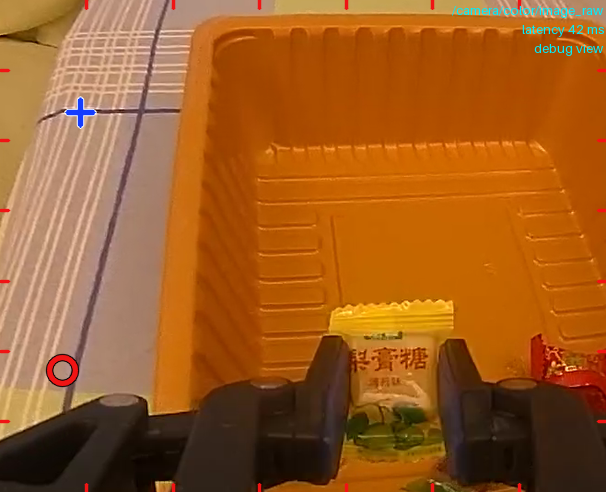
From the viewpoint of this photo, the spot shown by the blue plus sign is 38.2 centimetres away.
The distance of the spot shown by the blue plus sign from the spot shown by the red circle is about 16.8 centimetres.
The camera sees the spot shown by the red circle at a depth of 27.8 centimetres.
